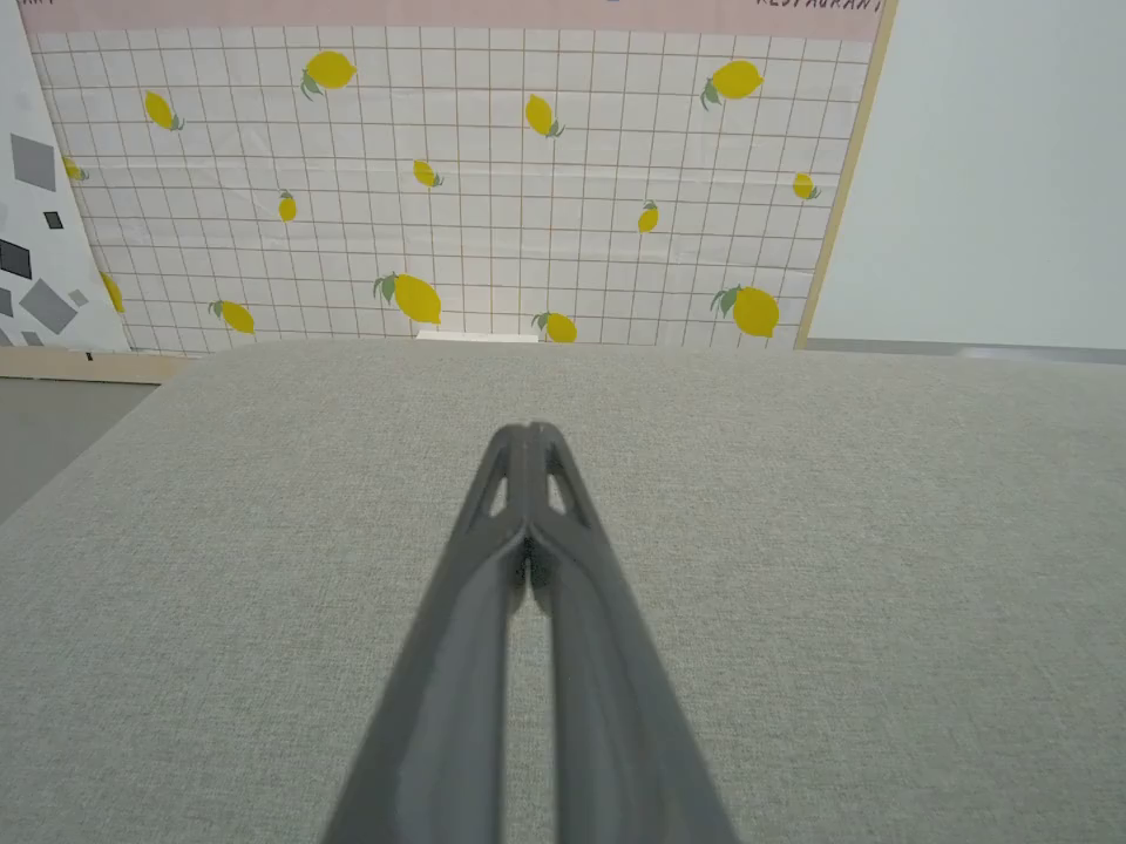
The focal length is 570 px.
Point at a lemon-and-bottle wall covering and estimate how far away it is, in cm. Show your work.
Position in the image: (540, 168)
Endpoints: (69, 177), (839, 177)
Span in the image = 839 − 69 = 770 px
Real span ≈ 124.1 cm
Distance from the camera = focal length × real span ÷ span in the image = 570 × 124.1 ÷ 770 = 91.9 cm
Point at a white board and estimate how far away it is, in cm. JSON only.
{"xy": [1051, 220], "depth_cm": 104.1}
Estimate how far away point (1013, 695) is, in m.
0.215
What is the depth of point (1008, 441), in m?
0.358
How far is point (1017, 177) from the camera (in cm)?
100.7
